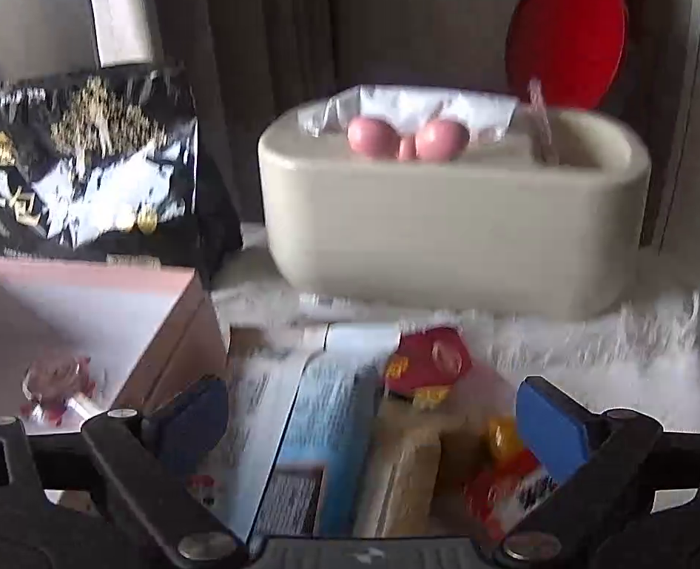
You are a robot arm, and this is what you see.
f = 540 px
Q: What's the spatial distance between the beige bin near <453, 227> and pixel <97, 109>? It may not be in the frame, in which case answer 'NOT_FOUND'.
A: 24.8 cm.
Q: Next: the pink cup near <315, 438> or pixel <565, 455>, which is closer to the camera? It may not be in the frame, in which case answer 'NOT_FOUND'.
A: NOT_FOUND
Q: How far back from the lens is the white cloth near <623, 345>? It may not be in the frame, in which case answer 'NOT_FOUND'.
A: 29.5 cm.
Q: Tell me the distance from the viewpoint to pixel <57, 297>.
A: 30.7 cm.
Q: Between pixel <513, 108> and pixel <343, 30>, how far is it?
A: 46.2 cm.
